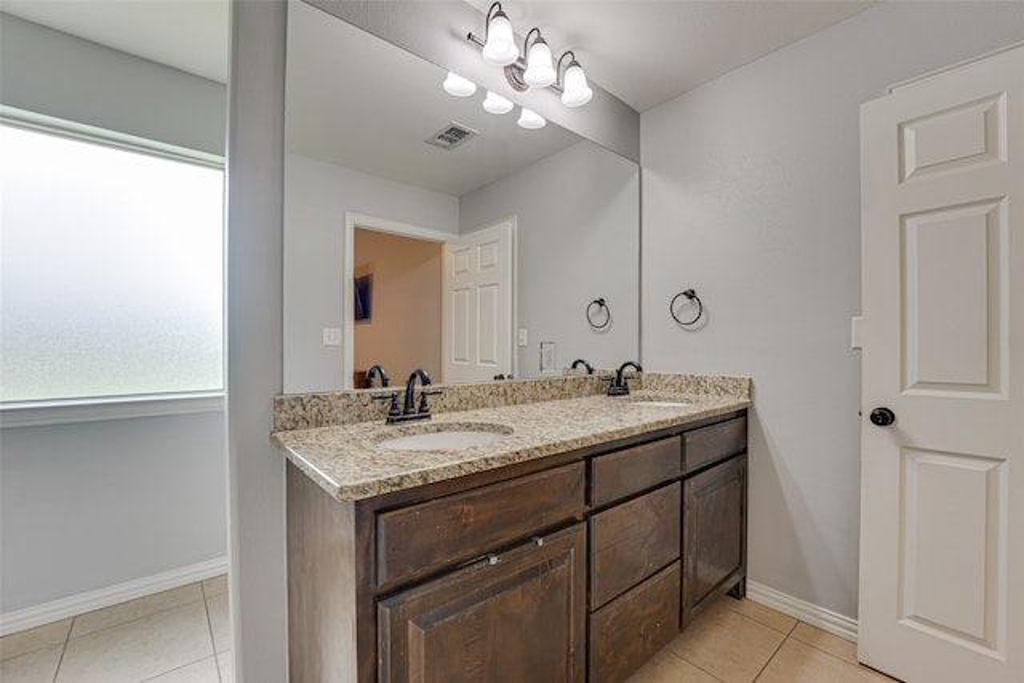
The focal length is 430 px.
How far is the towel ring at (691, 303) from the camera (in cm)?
208.6
